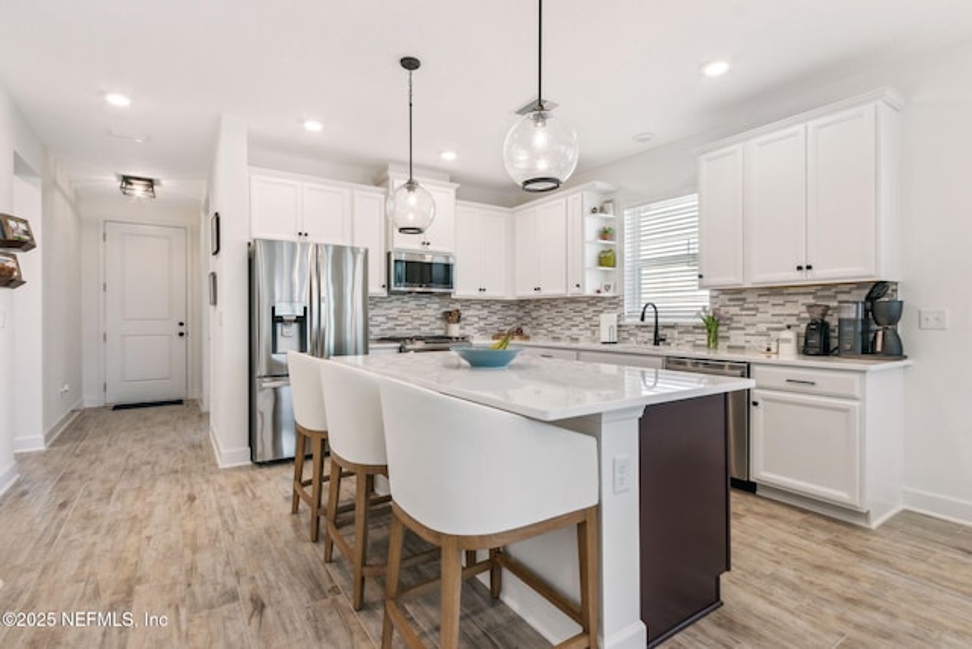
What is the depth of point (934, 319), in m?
2.750
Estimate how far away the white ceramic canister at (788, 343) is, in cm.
305.1
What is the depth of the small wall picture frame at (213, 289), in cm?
448.8
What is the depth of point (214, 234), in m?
4.141
